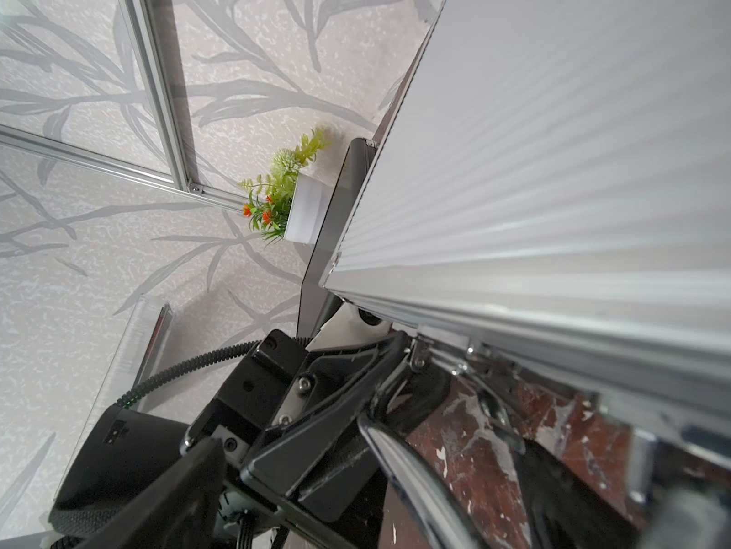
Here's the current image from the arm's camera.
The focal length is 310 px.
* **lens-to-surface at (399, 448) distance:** 98 mm
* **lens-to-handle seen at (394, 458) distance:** 95 mm
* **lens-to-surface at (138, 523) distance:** 63 mm
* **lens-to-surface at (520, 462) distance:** 91 mm
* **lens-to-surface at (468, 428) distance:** 191 mm
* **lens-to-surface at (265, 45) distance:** 491 mm
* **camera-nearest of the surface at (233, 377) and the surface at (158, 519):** The surface at (158, 519)
